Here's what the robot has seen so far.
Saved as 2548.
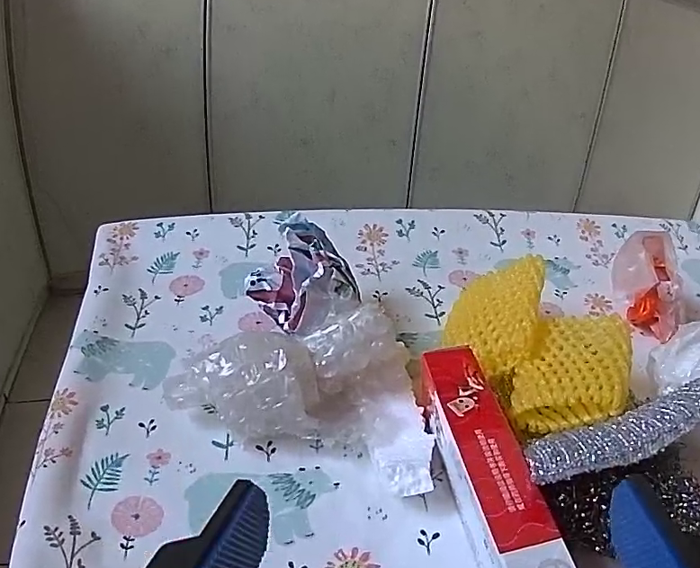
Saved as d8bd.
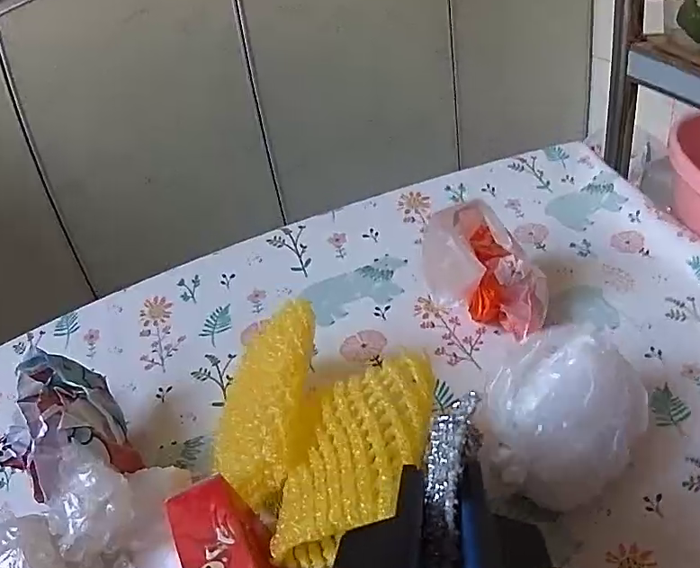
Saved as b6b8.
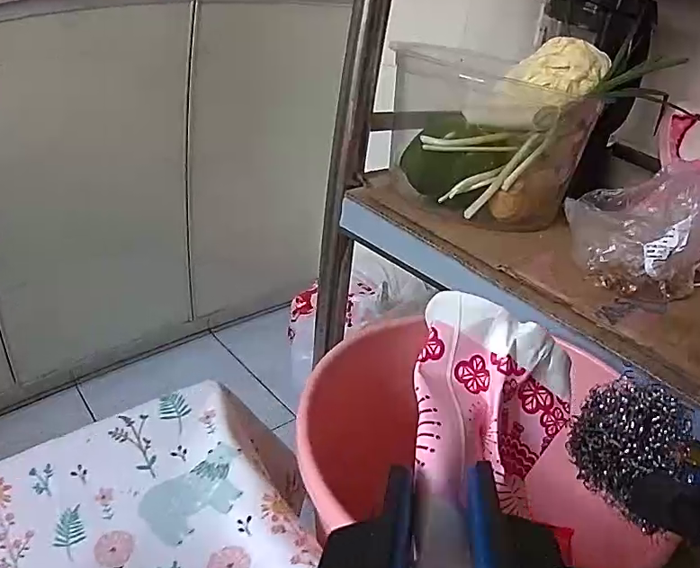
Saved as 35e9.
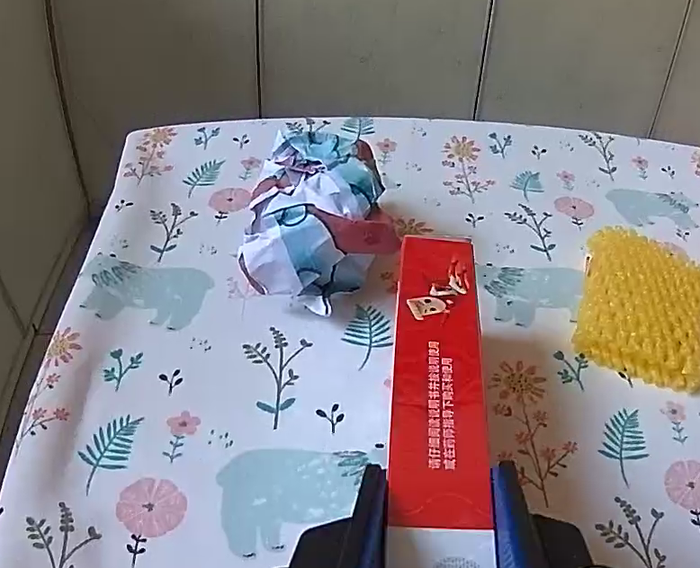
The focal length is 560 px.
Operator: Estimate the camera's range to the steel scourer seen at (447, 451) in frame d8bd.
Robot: The depth of the steel scourer seen at (447, 451) in frame d8bd is 123 mm.
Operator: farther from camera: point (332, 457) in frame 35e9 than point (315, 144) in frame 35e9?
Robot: nope
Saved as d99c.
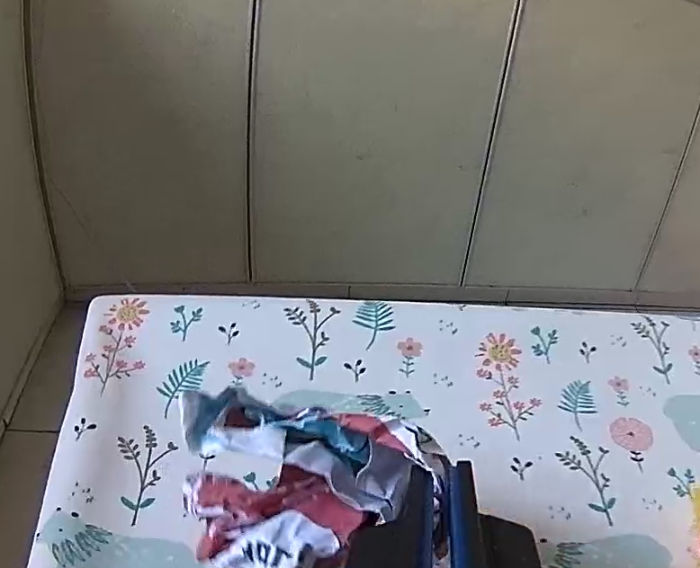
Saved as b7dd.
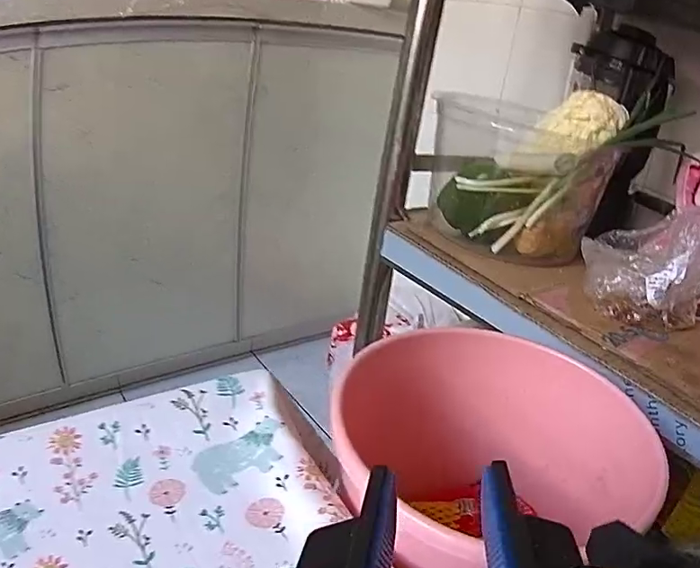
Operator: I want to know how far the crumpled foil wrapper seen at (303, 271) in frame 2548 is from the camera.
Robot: From where the picture was taken, the crumpled foil wrapper seen at (303, 271) in frame 2548 is about 285 mm away.
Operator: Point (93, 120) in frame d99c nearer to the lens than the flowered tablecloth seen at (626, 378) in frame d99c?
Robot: nope
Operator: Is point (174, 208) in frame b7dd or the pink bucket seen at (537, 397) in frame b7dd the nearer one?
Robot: Of point (174, 208) in frame b7dd and the pink bucket seen at (537, 397) in frame b7dd, the one in front from the camera's view is the pink bucket seen at (537, 397) in frame b7dd.
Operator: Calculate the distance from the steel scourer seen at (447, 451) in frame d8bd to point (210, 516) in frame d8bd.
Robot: The estimated distance from point (210, 516) in frame d8bd to the steel scourer seen at (447, 451) in frame d8bd is 90 mm.
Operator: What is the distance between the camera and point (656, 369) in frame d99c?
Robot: The depth of point (656, 369) in frame d99c is 257 mm.
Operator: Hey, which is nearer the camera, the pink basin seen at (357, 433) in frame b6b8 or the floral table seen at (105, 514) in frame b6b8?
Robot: Of the pink basin seen at (357, 433) in frame b6b8 and the floral table seen at (105, 514) in frame b6b8, the shallower in depth is the floral table.
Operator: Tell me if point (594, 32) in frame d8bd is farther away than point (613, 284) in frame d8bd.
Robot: yep
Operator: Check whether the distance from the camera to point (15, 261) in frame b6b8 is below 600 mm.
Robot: nope
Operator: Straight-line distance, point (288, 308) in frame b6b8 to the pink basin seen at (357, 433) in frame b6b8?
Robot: The pink basin seen at (357, 433) in frame b6b8 lies at a distance from point (288, 308) in frame b6b8 of about 976 mm.
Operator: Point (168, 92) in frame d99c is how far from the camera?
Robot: Looking through the camera, point (168, 92) in frame d99c is about 819 mm away.
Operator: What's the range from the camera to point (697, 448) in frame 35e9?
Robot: The camera is separated from point (697, 448) in frame 35e9 by 169 mm.
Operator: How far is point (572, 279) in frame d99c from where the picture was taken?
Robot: Point (572, 279) in frame d99c has a depth from the camera of 1079 mm.
